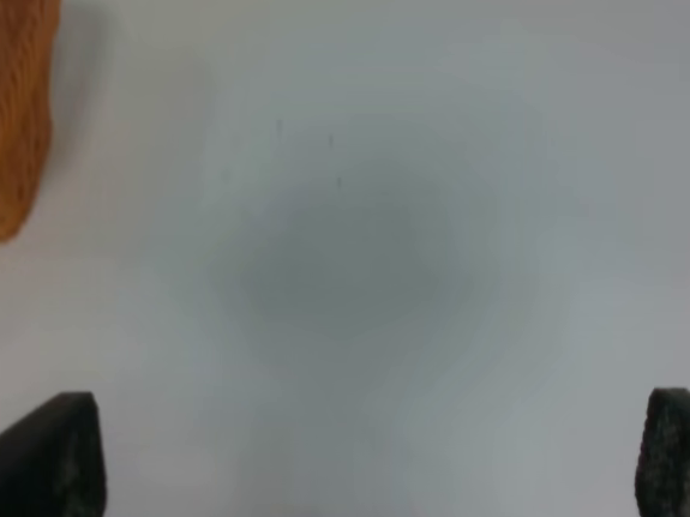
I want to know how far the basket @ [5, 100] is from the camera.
roughly 41 centimeters
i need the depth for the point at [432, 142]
roughly 51 centimeters
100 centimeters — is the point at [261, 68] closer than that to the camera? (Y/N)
Y
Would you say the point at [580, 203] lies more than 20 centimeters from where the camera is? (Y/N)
Y
